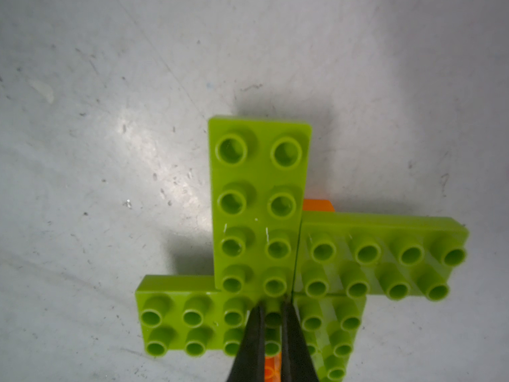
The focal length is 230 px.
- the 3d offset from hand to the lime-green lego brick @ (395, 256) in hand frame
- 43 mm right, 32 mm up and 1 mm forward
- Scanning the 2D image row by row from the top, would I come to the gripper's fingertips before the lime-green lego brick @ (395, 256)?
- no
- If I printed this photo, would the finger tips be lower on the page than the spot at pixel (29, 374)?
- no
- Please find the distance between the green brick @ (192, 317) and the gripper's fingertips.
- 34 mm
